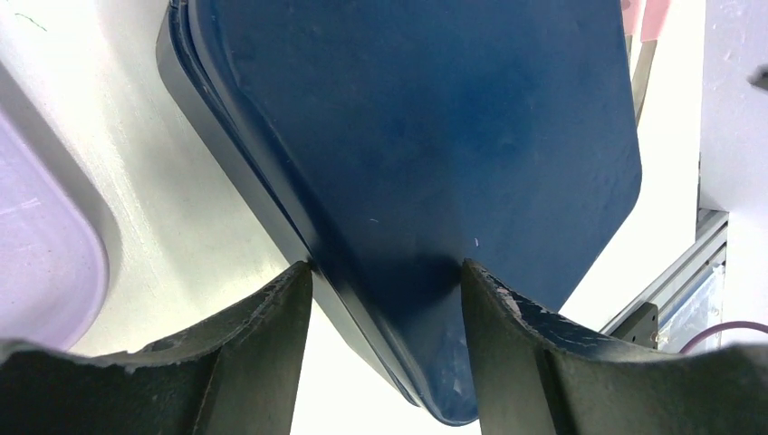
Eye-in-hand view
The fingertips would come level with the blue lid after a forward move of 1.0 in.
The horizontal offset in the image from the tool tip to the lilac tray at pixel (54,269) is 4.4 in left.
Looking through the camera, the lilac tray is about 5.2 in away.
